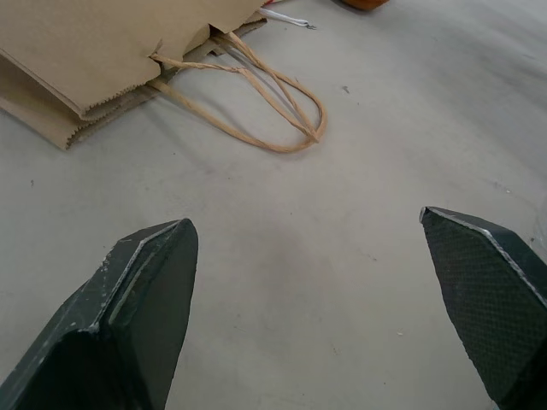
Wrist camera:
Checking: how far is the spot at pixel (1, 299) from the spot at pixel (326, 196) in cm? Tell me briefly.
approx 14.6 centimetres
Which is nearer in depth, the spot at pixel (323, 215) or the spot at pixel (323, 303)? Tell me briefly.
The nearer one is the spot at pixel (323, 303).
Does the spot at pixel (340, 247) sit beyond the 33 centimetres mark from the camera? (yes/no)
No
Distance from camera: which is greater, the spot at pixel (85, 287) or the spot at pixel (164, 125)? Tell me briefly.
The spot at pixel (164, 125) is further.
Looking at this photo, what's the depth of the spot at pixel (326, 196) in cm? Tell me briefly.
Somewhere near 18.4 centimetres.
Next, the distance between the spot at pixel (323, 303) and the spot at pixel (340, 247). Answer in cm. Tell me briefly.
3.2 centimetres
